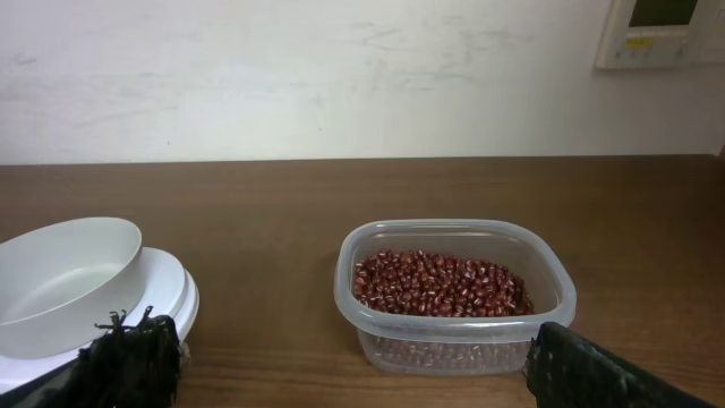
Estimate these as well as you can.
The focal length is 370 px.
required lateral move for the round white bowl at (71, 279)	left
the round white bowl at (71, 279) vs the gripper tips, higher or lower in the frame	higher
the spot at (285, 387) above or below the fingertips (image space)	below
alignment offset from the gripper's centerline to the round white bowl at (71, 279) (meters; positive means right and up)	[-0.245, -0.116]
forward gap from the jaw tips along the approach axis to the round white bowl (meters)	0.181
